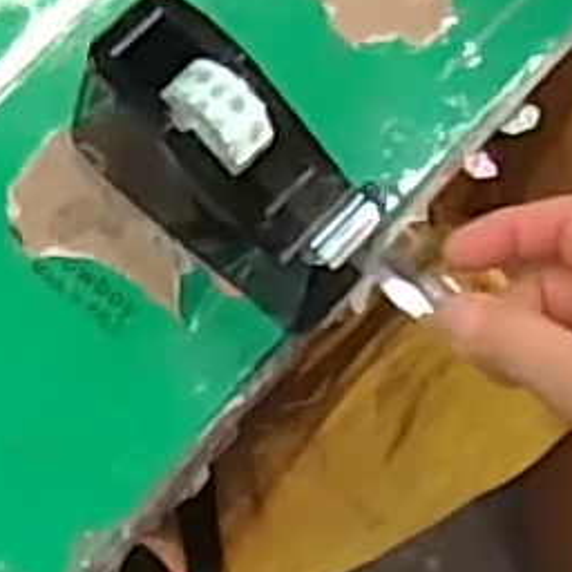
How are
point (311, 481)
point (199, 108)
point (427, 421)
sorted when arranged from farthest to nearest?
point (311, 481) > point (427, 421) > point (199, 108)

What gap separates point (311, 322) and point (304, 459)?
16.09 inches

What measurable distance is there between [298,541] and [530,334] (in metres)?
0.587

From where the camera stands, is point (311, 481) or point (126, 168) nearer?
point (126, 168)

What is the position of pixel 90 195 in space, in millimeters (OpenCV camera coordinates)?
(-72, -33, 497)

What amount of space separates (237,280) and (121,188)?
55 mm

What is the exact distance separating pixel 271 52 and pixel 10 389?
0.167 metres

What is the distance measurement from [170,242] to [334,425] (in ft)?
1.221

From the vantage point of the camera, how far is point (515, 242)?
445 mm

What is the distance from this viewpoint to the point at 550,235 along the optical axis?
443 millimetres

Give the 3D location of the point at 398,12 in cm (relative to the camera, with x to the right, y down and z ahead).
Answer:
(4.4, -10.6, 53.9)

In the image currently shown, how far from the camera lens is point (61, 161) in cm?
50.0

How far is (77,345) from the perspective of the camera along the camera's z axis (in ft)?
1.577

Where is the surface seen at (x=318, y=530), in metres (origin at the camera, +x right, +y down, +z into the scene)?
(0.023, 0.172, 0.944)

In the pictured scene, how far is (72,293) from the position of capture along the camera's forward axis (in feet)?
1.596

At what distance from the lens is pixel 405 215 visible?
50.8 centimetres

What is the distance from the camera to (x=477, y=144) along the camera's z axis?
0.525 metres

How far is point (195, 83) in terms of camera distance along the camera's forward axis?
44.1 centimetres

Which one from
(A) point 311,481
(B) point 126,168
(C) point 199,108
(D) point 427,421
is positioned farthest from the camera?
(A) point 311,481

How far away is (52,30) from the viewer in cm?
52.4

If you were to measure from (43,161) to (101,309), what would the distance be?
6.1 centimetres

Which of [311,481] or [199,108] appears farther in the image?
[311,481]
